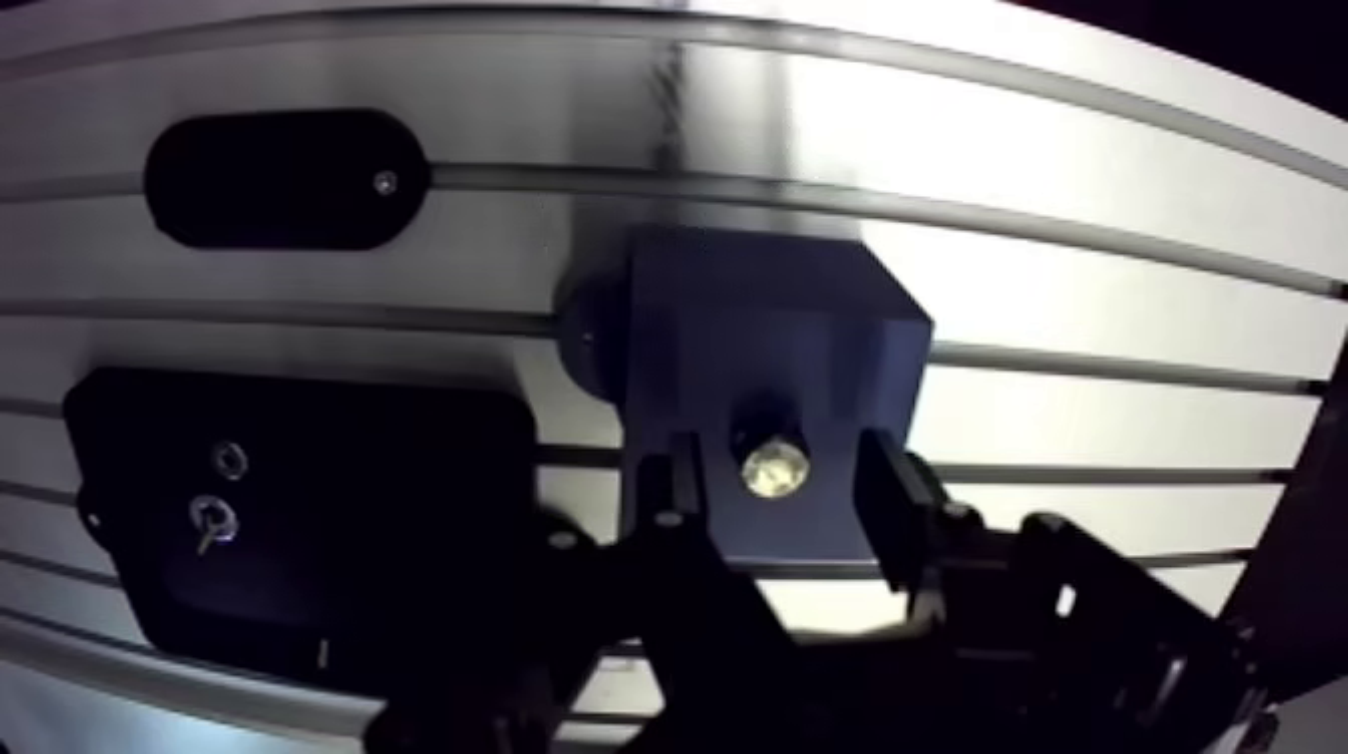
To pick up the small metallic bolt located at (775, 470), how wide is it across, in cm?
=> Approx. 1.6 centimeters.
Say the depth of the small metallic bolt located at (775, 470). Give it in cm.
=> Approx. 18.7 centimeters.
